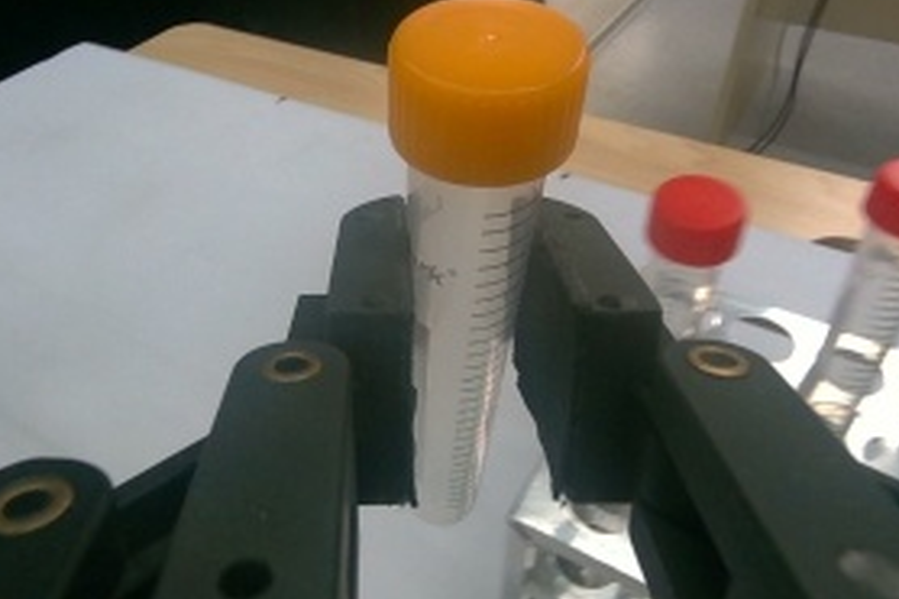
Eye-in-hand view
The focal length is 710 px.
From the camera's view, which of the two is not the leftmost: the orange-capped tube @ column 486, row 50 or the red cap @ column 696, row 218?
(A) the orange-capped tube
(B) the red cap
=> (B)
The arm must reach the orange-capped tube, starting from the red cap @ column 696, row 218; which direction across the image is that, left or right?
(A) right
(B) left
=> (B)
